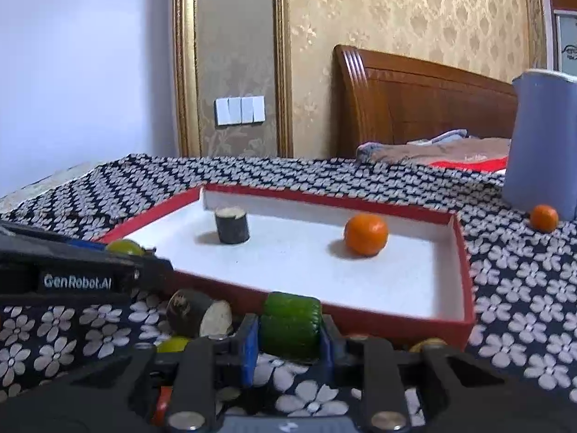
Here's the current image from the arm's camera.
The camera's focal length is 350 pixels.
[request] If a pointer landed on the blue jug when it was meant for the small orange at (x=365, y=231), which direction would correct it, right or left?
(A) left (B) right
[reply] A
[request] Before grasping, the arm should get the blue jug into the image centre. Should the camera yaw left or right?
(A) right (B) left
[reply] A
